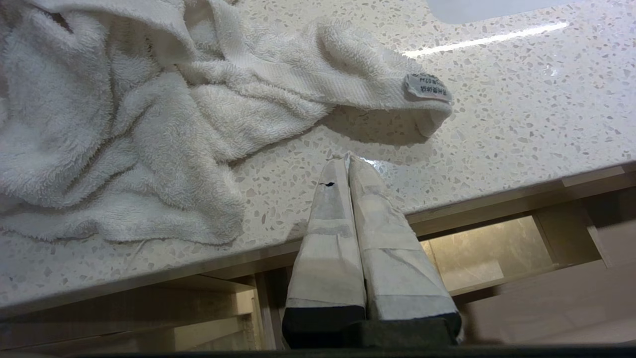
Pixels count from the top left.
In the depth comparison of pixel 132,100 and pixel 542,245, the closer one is pixel 132,100.
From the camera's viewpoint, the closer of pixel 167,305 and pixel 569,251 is pixel 167,305.
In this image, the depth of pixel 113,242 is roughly 174 millimeters.
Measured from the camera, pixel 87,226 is 169 millimeters away.
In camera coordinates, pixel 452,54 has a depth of 222 millimeters.
